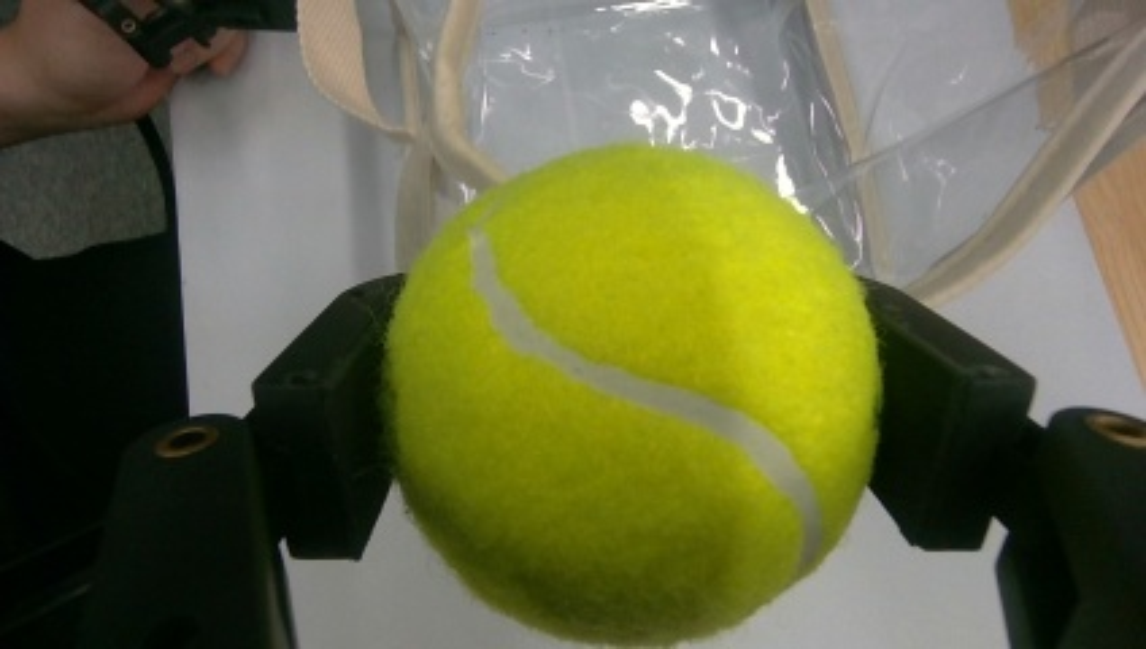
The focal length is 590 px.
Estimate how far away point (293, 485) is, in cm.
7.4
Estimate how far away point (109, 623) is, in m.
0.048
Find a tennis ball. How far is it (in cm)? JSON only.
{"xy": [633, 366], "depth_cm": 6.6}
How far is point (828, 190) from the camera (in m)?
0.326
